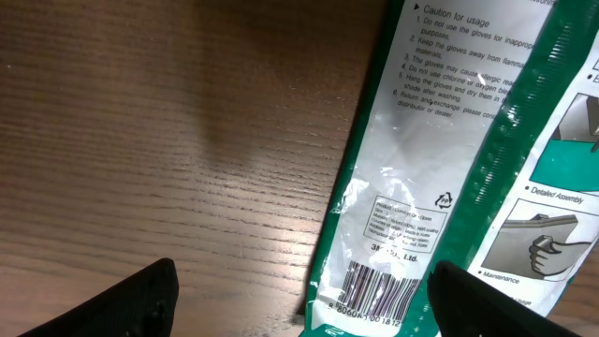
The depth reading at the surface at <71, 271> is 162 mm.
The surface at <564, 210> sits 137 mm from the camera.
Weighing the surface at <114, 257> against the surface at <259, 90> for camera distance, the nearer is the surface at <259, 90>.
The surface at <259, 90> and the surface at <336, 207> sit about 65 mm from each other.
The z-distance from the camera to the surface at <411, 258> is 149 mm.
